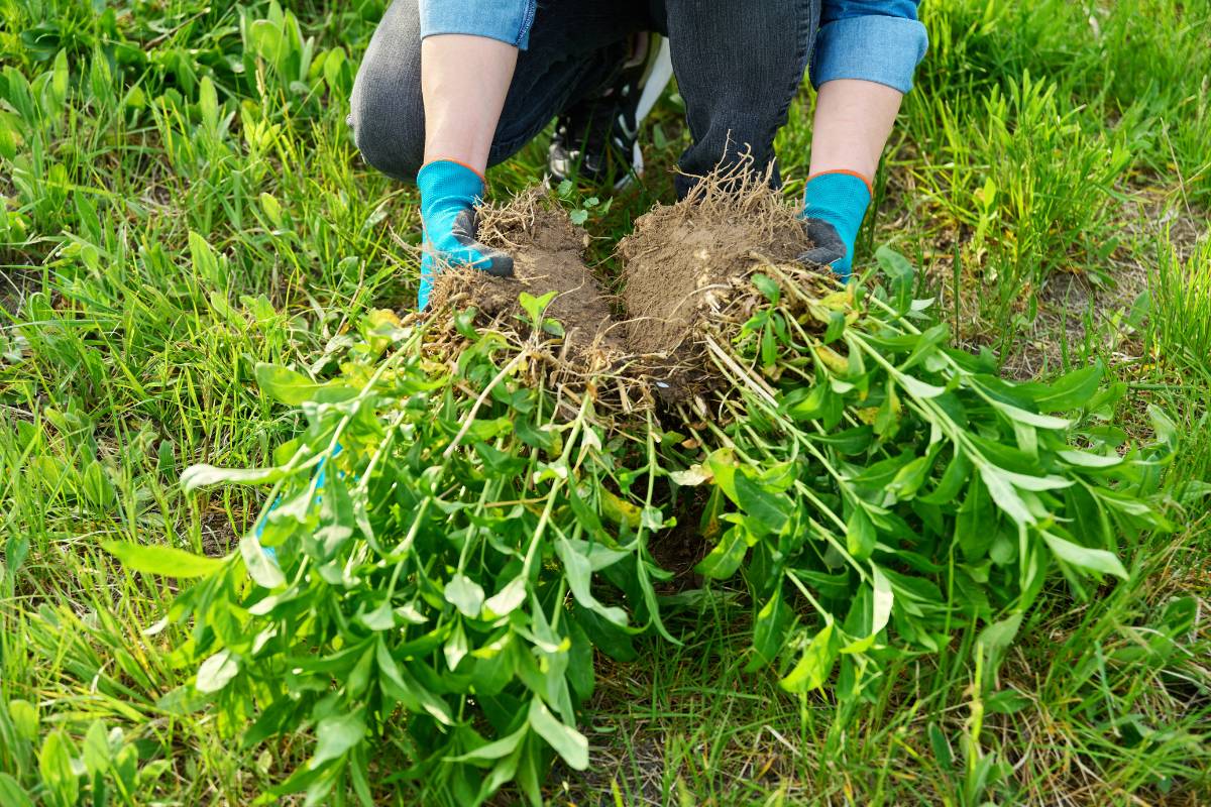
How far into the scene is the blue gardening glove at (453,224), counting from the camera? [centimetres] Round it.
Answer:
Its depth is about 156 centimetres.
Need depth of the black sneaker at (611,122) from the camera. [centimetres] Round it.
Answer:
I'd estimate 195 centimetres.
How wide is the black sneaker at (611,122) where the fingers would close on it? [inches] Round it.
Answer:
Looks like 4 inches.
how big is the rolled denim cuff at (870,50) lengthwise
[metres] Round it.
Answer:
It measures roughly 0.12 metres.
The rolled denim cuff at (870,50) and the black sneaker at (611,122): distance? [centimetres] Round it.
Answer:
About 40 centimetres apart.
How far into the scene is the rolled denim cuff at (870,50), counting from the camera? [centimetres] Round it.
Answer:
166 centimetres, roughly.
